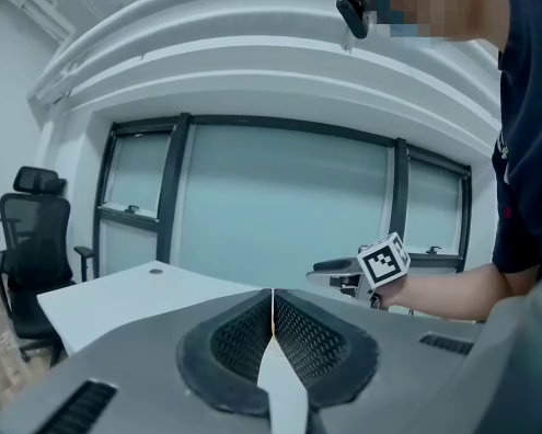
1. Looking at this photo, is pixel [344, 82] farther from the camera than pixel [161, 170]?
No.
2. How far does pixel [221, 186] lie from the point of view of this shot?
About 1186 mm.
3. Can you measure pixel [215, 249] to pixel [261, 160]?
About 745 mm.
4. What's the depth of pixel [419, 243] in this frame?
About 1090 mm.
5. i need the depth for pixel [261, 160]
About 1159 mm.
6. Depth estimate for pixel [215, 249], please.
About 1201 mm.
7. Range to pixel [147, 254]?
About 1242 mm.
8. Determine the distance from pixel [344, 82] to pixel [221, 186].
About 1093 mm.
